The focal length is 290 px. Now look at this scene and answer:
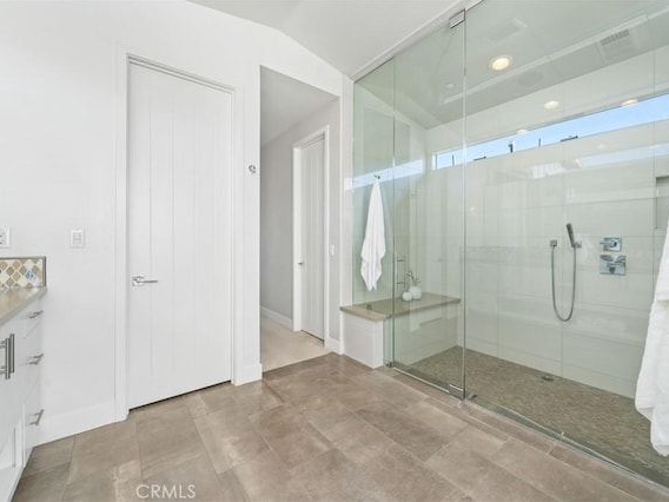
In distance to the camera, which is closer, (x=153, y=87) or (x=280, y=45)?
(x=153, y=87)

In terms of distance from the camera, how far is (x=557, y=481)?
1.40 metres

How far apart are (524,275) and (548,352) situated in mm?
724

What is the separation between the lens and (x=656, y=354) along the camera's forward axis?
1037mm

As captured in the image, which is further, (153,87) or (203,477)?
(153,87)

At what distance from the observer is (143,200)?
6.93 ft

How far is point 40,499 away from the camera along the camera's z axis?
1.37m

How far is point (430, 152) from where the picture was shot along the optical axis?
2.96 m

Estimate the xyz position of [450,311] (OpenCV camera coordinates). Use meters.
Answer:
(1.17, 0.60, 2.87)

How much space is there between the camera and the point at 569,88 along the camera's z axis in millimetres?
2394

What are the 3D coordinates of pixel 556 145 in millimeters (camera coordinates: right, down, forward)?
(1986, -943, 2518)

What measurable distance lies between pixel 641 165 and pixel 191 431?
360cm

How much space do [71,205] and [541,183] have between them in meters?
3.63

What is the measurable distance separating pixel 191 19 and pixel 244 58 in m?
0.42

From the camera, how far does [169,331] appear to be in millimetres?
2238

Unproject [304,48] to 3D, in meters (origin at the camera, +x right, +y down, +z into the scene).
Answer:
(-0.28, -1.94, 2.80)

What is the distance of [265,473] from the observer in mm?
1497

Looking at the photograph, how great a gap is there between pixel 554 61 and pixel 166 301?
3.63 meters

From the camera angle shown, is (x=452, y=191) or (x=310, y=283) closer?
(x=452, y=191)

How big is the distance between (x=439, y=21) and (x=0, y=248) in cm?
331

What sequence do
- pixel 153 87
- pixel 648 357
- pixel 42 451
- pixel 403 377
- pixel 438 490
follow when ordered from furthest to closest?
pixel 403 377 → pixel 153 87 → pixel 42 451 → pixel 438 490 → pixel 648 357

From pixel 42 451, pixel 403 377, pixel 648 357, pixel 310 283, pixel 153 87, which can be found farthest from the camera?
pixel 310 283

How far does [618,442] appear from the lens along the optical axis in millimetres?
1645
